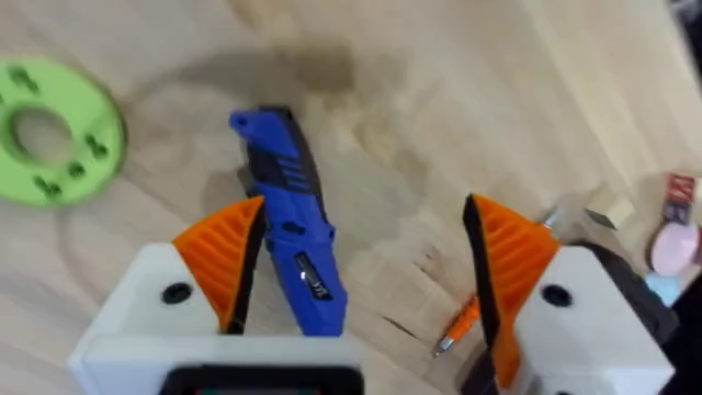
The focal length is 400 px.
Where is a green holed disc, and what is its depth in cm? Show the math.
Location: (42, 86)
Opposite edges: (61, 65), (61, 204)
Size in the image = 204 − 65 = 139 px
True size ≈ 8.9 cm
Distance from the camera = focal length × true size ÷ size in the image = 400 × 8.9 ÷ 139 = 25.6 cm
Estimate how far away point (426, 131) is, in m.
0.361
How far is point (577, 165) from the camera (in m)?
0.437
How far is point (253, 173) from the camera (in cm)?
29.2
